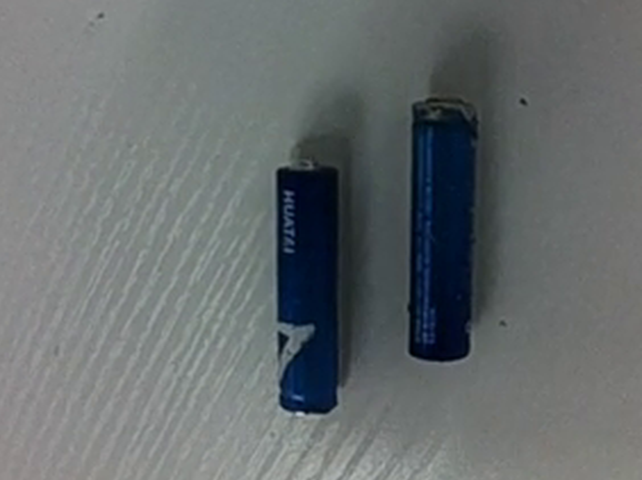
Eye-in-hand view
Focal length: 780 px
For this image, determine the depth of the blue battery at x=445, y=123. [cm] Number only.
12.2
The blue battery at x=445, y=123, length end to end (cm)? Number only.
4.3
